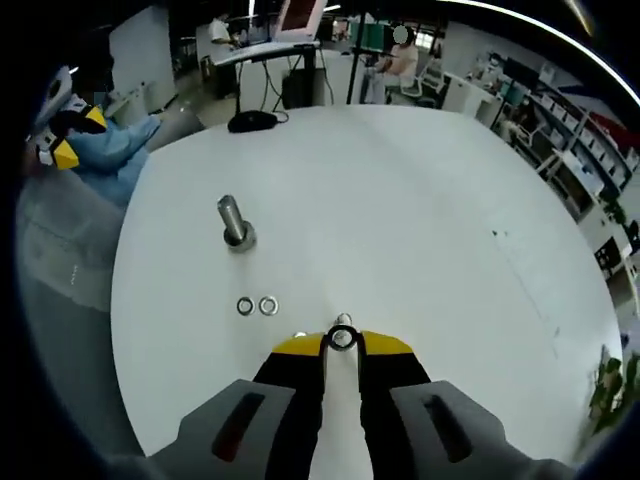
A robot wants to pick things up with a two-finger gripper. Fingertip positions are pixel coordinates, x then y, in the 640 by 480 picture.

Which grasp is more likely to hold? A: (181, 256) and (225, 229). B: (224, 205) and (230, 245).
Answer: B

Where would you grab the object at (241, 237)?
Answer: [[212, 238], [255, 207]]

